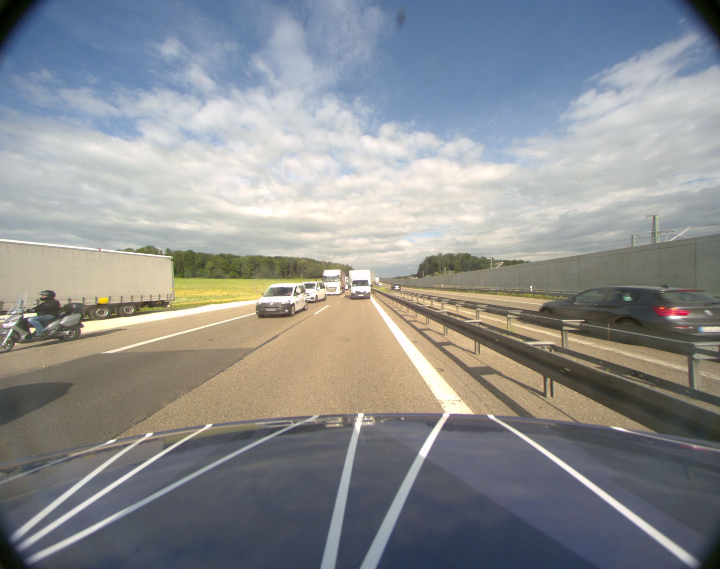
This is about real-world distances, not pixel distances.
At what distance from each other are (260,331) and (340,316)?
464 cm

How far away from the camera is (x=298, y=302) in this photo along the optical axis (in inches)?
555

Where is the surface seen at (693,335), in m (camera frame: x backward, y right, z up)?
(-4.84, 6.36, -0.92)

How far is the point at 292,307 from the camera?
13.0 meters

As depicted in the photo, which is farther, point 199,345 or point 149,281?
point 149,281

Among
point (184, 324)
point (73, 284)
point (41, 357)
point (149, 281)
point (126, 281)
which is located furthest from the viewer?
point (149, 281)

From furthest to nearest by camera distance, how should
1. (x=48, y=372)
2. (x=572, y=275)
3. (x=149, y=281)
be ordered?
(x=572, y=275) → (x=149, y=281) → (x=48, y=372)

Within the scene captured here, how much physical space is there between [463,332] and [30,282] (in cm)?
1883

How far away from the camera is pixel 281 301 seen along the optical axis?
497 inches

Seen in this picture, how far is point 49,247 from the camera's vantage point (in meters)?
12.5

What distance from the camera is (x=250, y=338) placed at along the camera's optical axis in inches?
329

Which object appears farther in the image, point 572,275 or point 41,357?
point 572,275

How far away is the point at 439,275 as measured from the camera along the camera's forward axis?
7217cm

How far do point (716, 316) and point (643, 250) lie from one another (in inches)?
994

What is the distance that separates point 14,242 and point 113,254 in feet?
12.3

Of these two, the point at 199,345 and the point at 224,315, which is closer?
the point at 199,345

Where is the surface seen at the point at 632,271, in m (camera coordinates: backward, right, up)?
(-23.33, 25.03, 1.43)

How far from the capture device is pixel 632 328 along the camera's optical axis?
6056 mm

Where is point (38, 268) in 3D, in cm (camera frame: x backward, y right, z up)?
(-1207, -1544, 89)

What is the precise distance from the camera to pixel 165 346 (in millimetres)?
7576

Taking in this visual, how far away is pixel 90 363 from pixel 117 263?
12699mm

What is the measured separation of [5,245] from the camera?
1117 cm

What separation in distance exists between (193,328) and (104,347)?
3.26 m
